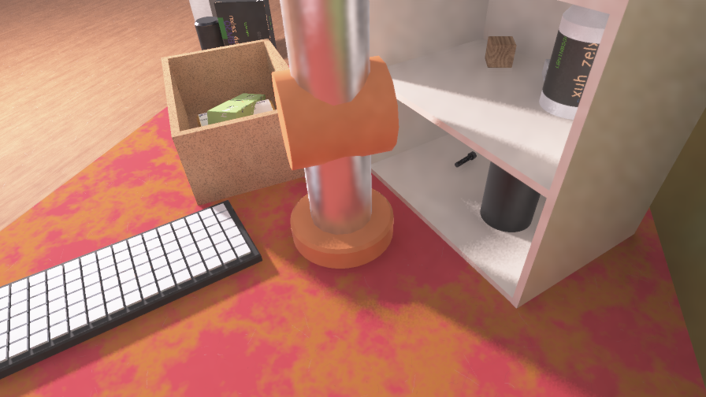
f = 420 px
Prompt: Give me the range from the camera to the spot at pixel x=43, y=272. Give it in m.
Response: 0.512 m, roughly.

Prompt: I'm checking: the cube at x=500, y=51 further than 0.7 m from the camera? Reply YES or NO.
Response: NO

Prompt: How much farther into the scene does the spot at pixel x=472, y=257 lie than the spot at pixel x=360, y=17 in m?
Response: Estimated 0.153 m.

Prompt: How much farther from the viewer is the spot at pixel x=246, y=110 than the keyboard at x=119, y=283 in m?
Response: Depth difference is 0.190 m.

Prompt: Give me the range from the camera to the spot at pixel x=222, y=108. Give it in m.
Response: Approximately 0.658 m.

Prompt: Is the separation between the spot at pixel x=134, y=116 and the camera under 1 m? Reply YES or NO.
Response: NO

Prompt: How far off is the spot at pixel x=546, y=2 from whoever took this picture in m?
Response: 0.530 m, roughly.

